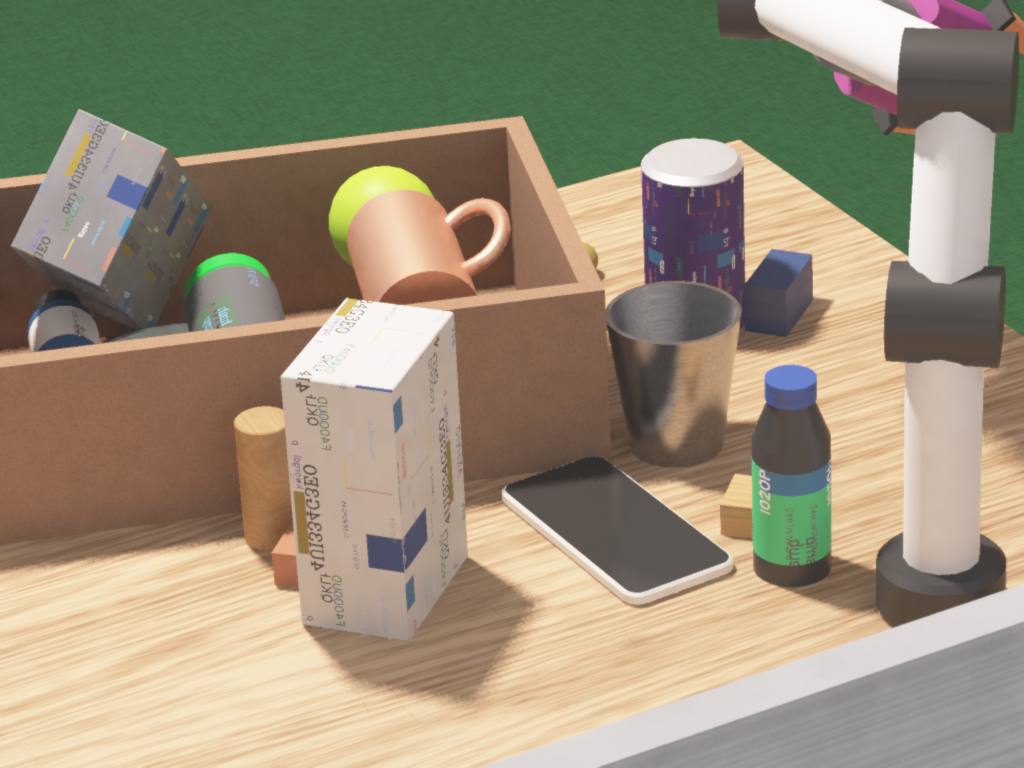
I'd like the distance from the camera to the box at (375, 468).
1.99m.

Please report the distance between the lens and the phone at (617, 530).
2.12m.

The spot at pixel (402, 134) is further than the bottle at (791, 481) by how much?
0.32m.

